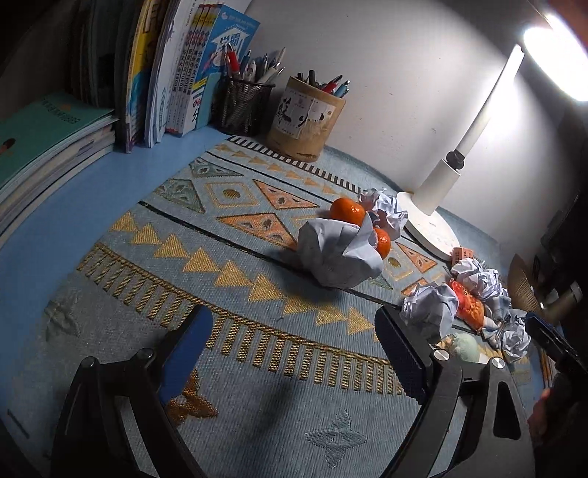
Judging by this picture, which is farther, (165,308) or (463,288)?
(463,288)

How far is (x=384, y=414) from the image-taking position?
122mm

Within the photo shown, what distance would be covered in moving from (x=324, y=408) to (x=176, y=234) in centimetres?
17.3

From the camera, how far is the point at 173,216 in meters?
0.18

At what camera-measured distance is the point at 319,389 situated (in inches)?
4.98

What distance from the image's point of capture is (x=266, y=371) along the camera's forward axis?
125mm

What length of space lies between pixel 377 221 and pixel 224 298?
190 millimetres

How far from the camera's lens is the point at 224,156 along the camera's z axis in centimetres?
27.9

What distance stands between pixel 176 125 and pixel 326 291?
0.31 m

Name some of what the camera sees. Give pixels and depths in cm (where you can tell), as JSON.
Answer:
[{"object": "crumpled paper ball", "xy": [337, 253], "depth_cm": 15.8}, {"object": "orange snack bag", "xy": [466, 303], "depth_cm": 21.7}, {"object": "mesh pen cup", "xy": [241, 105]}, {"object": "wooden pen holder", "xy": [305, 117], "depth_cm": 28.8}]

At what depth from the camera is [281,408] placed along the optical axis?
111 millimetres

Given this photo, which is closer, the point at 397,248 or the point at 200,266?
the point at 200,266

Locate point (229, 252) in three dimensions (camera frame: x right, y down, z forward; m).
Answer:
(-0.050, 0.006, 0.178)

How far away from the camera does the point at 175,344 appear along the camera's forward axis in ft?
0.24

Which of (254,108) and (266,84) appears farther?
(254,108)

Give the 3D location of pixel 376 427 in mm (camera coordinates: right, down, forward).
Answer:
(61, 130, 113)

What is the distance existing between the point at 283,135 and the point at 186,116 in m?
0.15

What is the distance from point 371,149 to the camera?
1.260ft
